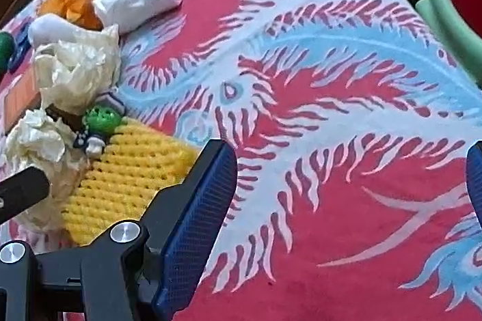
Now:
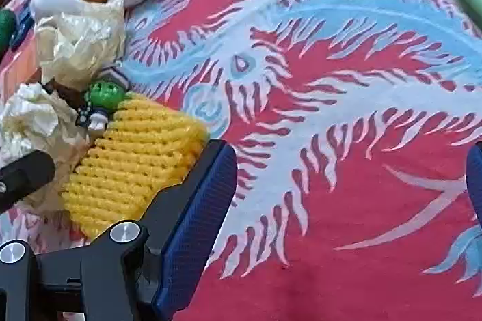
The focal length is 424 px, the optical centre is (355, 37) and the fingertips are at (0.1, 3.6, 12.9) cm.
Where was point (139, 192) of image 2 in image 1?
[135, 212]
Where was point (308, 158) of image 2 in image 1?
[292, 180]
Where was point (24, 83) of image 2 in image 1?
[28, 109]
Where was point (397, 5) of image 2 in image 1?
[377, 34]
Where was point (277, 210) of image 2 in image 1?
[264, 230]
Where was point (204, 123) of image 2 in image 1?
[196, 147]
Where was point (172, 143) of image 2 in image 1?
[166, 167]
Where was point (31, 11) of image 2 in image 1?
[29, 36]
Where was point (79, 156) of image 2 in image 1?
[80, 179]
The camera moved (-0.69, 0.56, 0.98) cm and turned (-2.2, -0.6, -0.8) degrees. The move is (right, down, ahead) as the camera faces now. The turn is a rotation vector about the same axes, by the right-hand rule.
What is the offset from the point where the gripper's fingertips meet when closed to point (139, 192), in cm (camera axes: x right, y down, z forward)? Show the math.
In image 1: (135, 212)
Lens distortion: too large to triangulate
Depth ~ 16.1 cm
Right of the camera ~ -9.6 cm
Down from the camera ~ 6.9 cm
Offset = (right, down, depth) - fingertips = (-9.6, 6.9, 16.1) - (0.1, 3.6, 12.9) = (-9.7, 3.3, 3.2) cm
If I closed now, would that point be between the fingertips? no
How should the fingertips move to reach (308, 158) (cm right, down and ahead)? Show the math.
In image 1: (292, 180)
Lens distortion: too large to triangulate
Depth ~ 16.1 cm
Right of the camera = (x - centre x) * depth / focal length = (308 - 355) * 16.1 / 424 = -1.8 cm
Down from the camera = (y - centre y) * depth / focal length = (158 - 37) * 16.1 / 424 = 4.6 cm
Offset = (right, down, depth) - fingertips = (-1.8, 4.6, 16.1) - (0.1, 3.6, 12.9) = (-1.9, 1.0, 3.2) cm
If I closed now, would that point be between the fingertips? no
